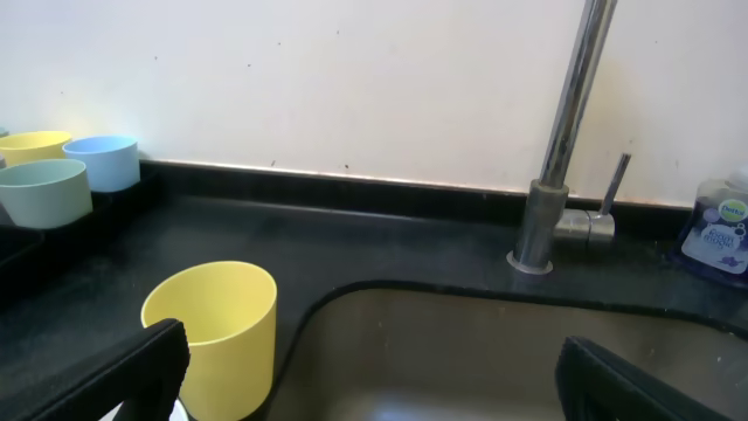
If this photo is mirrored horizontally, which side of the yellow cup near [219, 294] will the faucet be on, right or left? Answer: left
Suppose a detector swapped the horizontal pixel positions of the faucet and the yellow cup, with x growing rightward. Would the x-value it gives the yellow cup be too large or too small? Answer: too large
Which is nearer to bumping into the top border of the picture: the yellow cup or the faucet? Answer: the faucet
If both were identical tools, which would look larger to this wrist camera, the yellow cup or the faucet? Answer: the yellow cup
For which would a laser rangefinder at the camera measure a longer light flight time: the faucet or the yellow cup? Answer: the faucet
